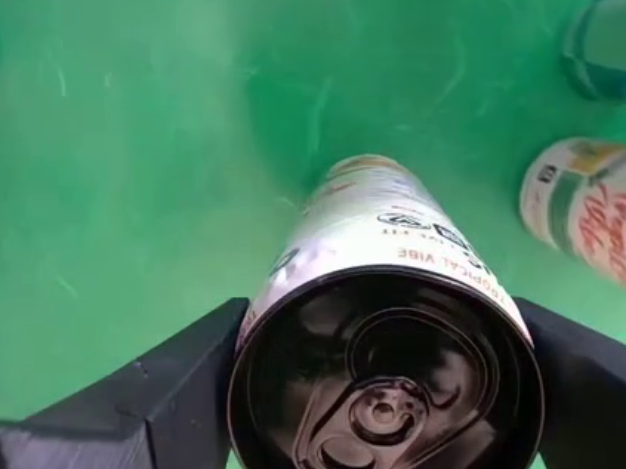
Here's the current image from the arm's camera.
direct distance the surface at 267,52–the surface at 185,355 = 171 millimetres.
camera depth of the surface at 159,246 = 236 millimetres.
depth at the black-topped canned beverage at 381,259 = 76 millimetres.
